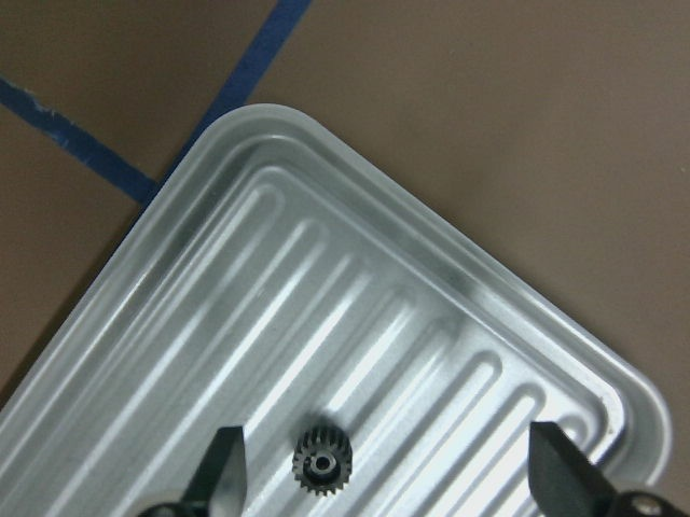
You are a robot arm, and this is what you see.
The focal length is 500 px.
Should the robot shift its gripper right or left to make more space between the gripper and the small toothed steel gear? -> right
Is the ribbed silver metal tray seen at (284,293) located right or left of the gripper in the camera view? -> left
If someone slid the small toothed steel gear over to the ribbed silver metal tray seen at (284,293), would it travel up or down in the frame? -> up
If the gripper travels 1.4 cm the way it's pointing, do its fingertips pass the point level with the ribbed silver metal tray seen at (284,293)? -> no
